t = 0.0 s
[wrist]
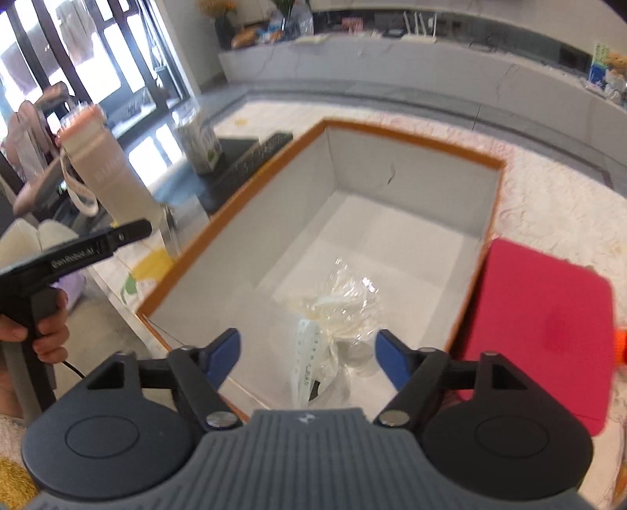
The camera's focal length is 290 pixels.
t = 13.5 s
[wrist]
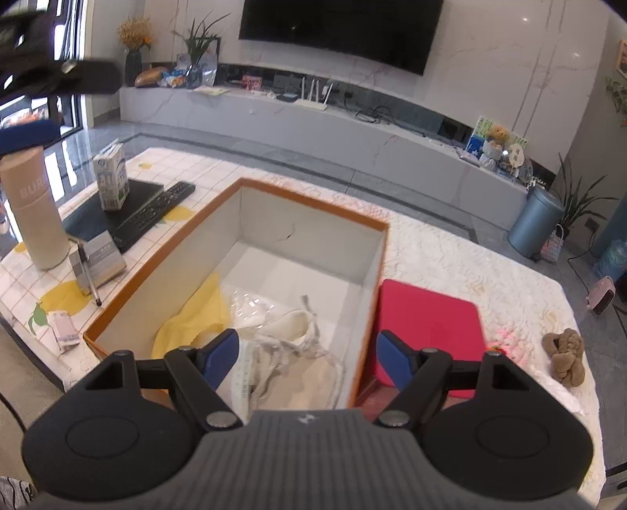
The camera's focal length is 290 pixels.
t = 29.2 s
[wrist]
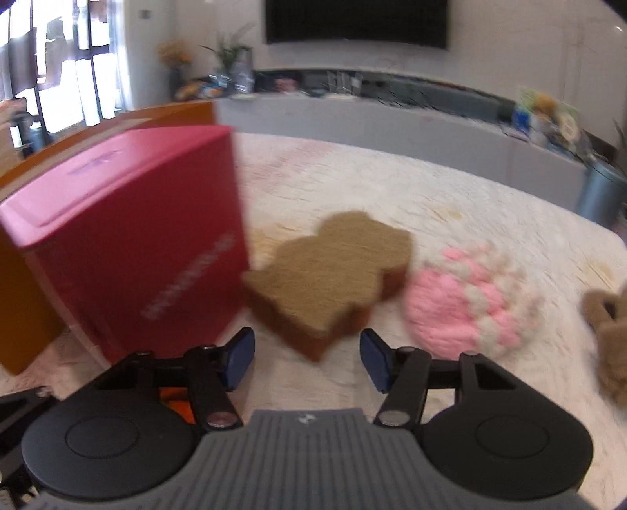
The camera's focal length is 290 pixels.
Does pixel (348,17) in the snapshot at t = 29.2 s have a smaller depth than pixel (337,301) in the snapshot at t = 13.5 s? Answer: No.
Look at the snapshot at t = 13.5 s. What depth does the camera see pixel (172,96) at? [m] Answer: Around 1.731 m.
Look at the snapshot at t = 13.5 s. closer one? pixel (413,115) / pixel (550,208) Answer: Pixel (550,208).
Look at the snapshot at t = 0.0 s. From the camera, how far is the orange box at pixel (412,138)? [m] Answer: Around 0.278 m.
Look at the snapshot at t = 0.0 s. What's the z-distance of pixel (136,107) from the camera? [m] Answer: Around 2.477 m.
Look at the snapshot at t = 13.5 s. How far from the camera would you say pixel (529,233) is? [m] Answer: Around 1.423 m.
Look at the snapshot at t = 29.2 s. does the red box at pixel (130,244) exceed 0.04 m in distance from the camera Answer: Yes.
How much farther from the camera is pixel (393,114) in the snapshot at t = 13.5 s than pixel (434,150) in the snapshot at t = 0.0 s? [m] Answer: 1.432 m.
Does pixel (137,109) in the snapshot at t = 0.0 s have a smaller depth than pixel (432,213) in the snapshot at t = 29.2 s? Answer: No.
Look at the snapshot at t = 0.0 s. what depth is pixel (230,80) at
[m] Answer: Around 2.148 m.
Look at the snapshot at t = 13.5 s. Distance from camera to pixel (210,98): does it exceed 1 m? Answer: Yes.
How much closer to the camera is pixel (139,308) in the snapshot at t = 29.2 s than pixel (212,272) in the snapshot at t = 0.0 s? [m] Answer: 0.154 m.
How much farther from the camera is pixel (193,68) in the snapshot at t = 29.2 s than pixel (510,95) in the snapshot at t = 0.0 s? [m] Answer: 0.970 m.
